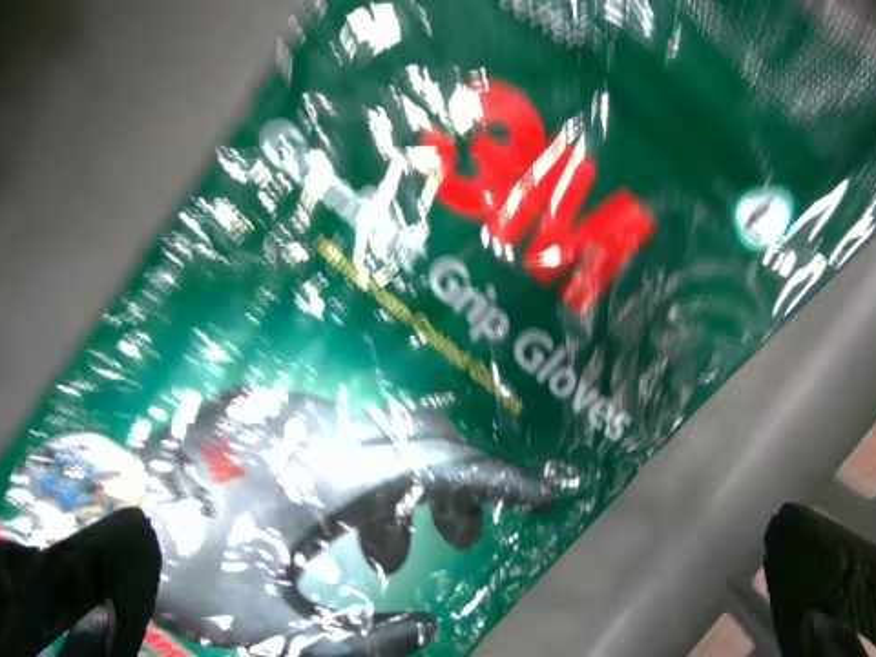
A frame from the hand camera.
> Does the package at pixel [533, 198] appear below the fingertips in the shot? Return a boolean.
False
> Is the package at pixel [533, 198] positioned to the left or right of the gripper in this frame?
Right
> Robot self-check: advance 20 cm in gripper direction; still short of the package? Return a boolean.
False
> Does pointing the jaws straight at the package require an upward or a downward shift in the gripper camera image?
Up
